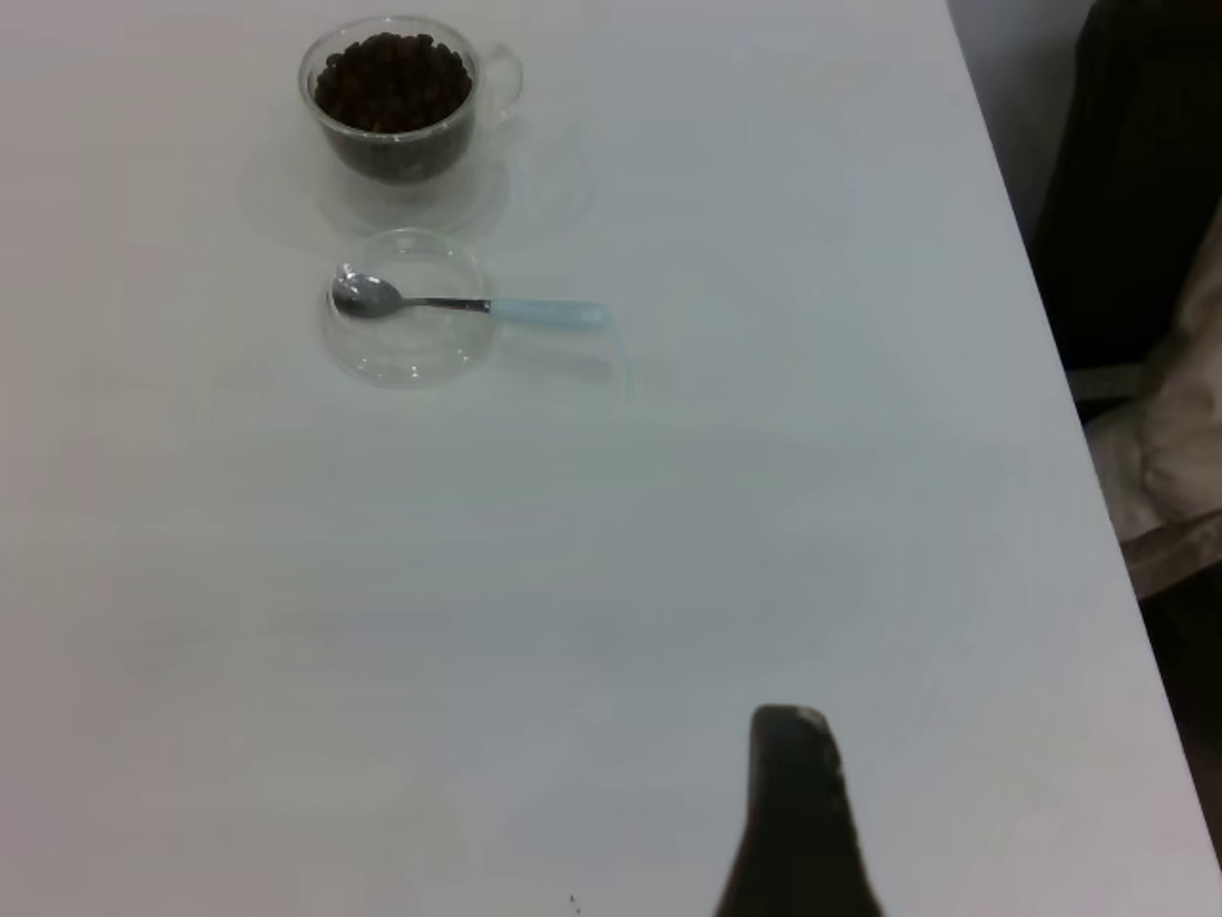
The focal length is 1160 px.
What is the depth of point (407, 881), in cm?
43.7
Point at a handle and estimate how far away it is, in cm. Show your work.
Location: (558, 314)
Edge pixels: (491, 312), (607, 316)
Apparent size = √((607 - 491)² + (316 - 312)²) = 116 px
Physical size ≈ 5.8 cm
Distance = focal length × physical size / apparent size = 1160 × 5.8 / 116 = 58.0 cm
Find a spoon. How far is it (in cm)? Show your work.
Location: (358, 295)
Edge pixels: (330, 288), (598, 329)
Apparent size = √((598 - 330)² + (329 - 288)²) = 271 px
Physical size ≈ 13.4 cm
Distance = focal length × physical size / apparent size = 1160 × 13.4 / 271 = 57.4 cm
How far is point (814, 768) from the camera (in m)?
0.11
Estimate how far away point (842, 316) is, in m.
0.58
